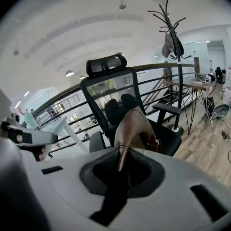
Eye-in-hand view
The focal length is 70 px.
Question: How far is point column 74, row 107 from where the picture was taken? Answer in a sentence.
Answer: Point column 74, row 107 is at a depth of 801 millimetres.

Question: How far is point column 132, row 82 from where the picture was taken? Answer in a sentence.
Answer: Point column 132, row 82 is at a depth of 591 millimetres.

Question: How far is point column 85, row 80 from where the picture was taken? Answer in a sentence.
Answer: Point column 85, row 80 is at a depth of 507 millimetres.

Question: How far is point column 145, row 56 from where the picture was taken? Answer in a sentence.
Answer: Point column 145, row 56 is at a depth of 2922 millimetres.

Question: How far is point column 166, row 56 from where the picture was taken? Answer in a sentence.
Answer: Point column 166, row 56 is at a depth of 445 millimetres.

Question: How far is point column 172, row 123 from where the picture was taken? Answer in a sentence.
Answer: Point column 172, row 123 is at a depth of 998 millimetres.

